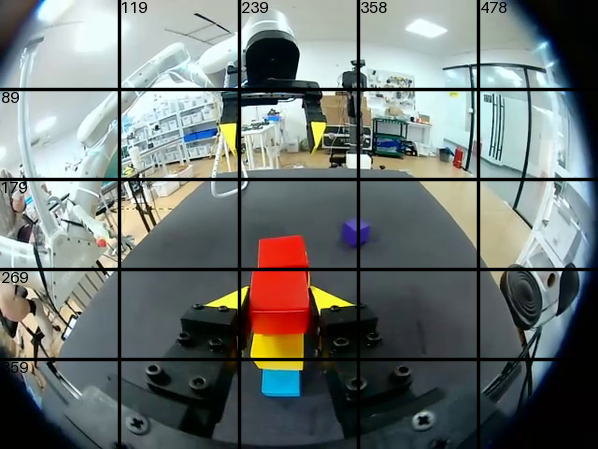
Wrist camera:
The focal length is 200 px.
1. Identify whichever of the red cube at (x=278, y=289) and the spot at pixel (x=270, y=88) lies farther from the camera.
the spot at pixel (x=270, y=88)
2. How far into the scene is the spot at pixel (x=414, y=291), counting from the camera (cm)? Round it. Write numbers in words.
twenty centimetres
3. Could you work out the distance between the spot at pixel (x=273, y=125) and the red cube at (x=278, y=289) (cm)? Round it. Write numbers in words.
two hundred sixty-four centimetres
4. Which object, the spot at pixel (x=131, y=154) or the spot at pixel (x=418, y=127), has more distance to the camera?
the spot at pixel (x=418, y=127)
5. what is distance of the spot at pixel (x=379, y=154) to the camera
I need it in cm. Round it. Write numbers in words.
three hundred forty-three centimetres
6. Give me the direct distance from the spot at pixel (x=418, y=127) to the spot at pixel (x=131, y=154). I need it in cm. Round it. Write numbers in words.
four hundred ninety-nine centimetres
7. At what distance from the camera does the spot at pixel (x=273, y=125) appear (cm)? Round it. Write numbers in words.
two hundred forty-one centimetres
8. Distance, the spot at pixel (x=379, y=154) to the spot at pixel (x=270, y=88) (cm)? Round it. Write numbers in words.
three hundred eighty-five centimetres
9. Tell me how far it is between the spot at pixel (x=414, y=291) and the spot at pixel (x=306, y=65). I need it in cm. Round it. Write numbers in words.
four hundred fifty-one centimetres
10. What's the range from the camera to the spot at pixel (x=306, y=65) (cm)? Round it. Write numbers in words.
three hundred twenty-six centimetres
